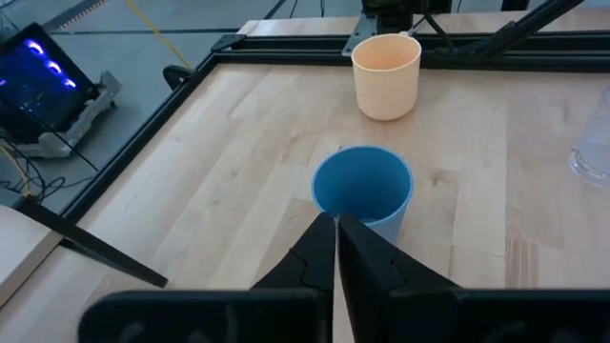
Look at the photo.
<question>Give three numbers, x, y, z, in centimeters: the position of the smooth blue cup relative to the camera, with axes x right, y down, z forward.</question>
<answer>(5.4, 0.4, 29.6)</answer>
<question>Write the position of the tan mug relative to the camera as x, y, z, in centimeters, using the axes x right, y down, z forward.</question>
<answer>(10.9, -16.3, 42.3)</answer>
